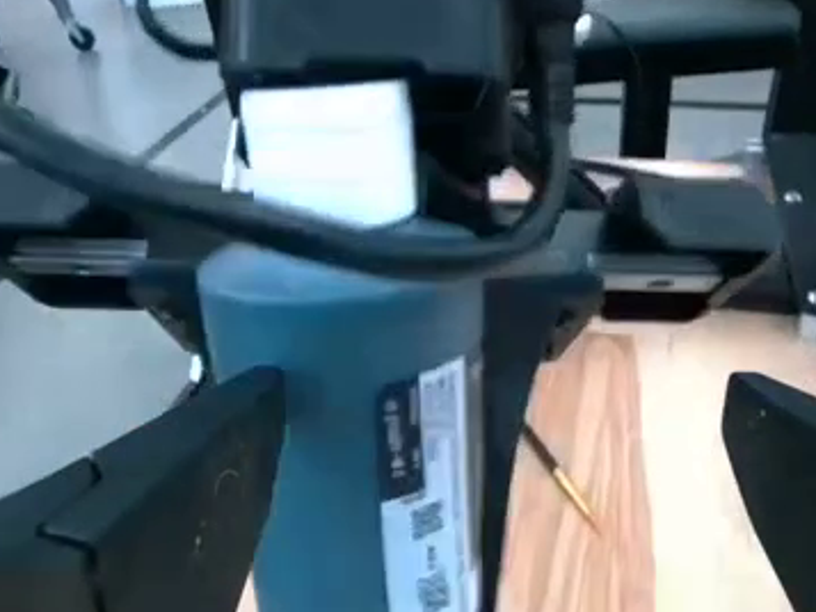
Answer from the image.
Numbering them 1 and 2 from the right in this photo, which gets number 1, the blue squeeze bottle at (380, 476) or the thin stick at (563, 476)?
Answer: the thin stick
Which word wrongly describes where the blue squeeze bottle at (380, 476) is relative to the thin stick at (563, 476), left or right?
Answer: right
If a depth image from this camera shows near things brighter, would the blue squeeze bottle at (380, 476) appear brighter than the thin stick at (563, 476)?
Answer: yes
